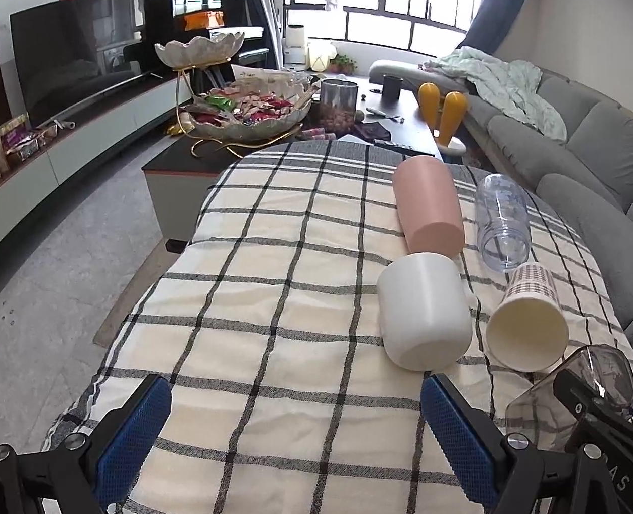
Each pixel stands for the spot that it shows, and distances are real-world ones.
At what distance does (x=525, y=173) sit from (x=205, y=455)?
1384 millimetres

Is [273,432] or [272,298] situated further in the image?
[272,298]

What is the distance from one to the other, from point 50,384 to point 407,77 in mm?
2769

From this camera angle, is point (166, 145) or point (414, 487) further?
point (166, 145)

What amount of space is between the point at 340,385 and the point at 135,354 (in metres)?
0.159

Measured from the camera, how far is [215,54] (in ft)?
1.650

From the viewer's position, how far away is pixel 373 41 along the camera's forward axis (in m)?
3.705

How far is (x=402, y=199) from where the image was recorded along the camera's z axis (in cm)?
31.5

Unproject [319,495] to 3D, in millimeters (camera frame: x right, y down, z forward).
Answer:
(4, 140, 144)

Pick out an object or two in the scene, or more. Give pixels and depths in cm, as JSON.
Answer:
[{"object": "dark coffee table", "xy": [199, 160], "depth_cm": 63.9}, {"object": "snack bowl", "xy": [249, 115], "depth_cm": 61.3}, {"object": "houndstooth paper cup", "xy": [528, 321], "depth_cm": 19.6}, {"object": "TV cabinet", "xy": [48, 160], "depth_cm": 94.3}, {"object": "jar", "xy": [338, 105], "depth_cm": 73.4}]

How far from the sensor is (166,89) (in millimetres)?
1698

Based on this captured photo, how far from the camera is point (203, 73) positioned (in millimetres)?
1940

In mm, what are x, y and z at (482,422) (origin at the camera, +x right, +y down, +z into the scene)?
(50, 46, 71)

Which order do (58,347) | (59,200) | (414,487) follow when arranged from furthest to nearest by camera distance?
1. (59,200)
2. (58,347)
3. (414,487)

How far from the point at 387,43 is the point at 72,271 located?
15.394ft

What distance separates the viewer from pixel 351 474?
0.508 feet

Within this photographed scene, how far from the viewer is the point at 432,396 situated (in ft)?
0.319

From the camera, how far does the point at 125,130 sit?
1442mm
